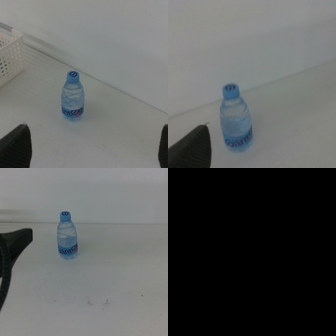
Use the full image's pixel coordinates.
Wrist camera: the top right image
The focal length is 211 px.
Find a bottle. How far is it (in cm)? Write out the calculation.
Position in the image: (235, 116)
Edges: (220, 120), (250, 114)
Size in the image = sqrt((250 - 220)**2 + (120 - 114)**2) = 31 px
Physical size ~ 6.1 cm
Distance from the camera = focal length * physical size / size in the image = 211 * 6.1 / 31 = 41.5 cm
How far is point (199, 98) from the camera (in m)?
0.586
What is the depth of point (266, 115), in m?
0.564
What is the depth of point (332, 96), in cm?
61.4
